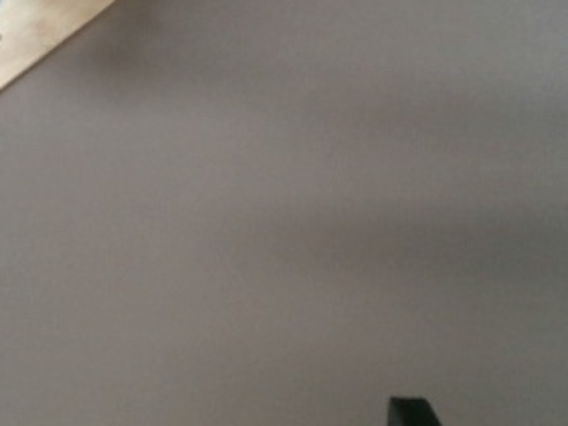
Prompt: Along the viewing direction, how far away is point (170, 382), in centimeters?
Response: 58.9 cm.

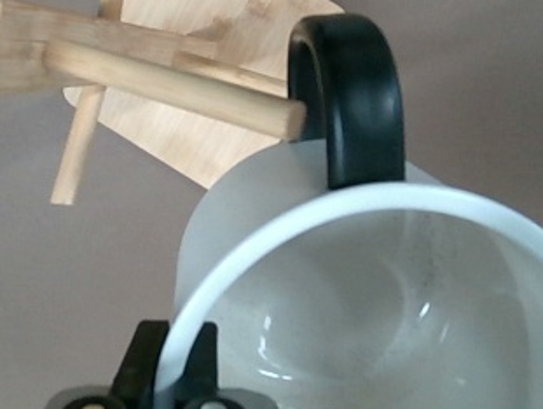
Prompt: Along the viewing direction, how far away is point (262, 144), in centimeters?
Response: 48.6 cm.

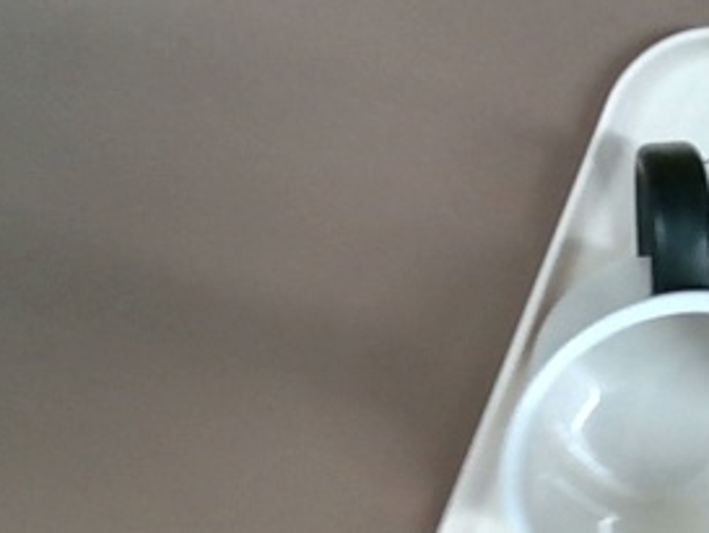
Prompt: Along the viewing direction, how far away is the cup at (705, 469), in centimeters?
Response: 31.5 cm.

